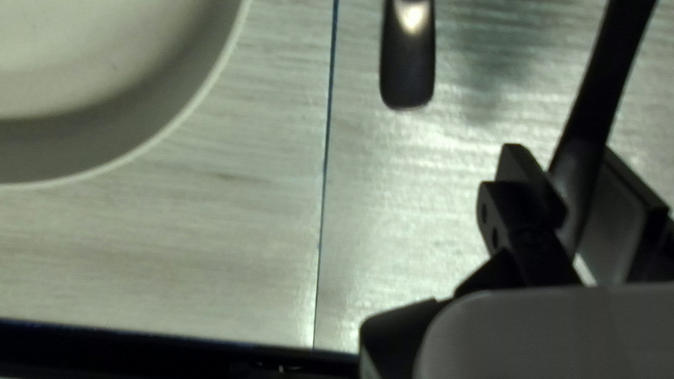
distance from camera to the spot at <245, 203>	0.224 meters
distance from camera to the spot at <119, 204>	0.231 meters
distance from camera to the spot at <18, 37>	0.180 meters
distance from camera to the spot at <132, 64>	0.182 meters
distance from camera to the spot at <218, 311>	0.275 meters
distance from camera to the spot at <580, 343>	0.073 meters
